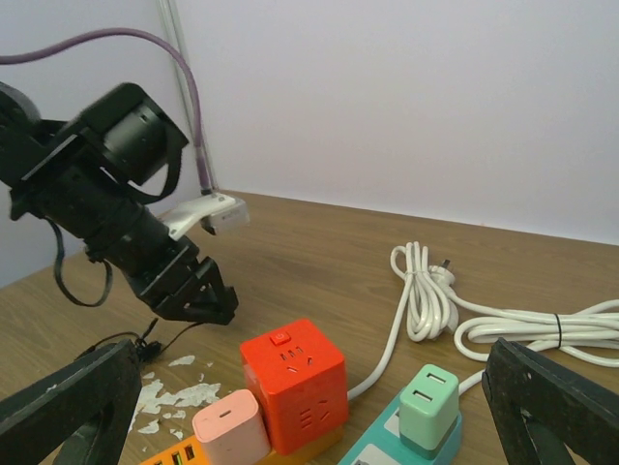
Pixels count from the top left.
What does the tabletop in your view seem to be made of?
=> Wood, or a wood-look laminate.
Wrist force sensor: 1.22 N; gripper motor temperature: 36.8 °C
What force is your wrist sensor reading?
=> My wrist force sensor is reading 1.22 N.
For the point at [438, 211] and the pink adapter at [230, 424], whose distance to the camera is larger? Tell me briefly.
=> The farther one is the point at [438, 211].
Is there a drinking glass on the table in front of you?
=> No, there isn't.
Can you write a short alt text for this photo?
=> A black robotic gripper stands over a wooden table with colourful power strips, adapters and bundled white cables.
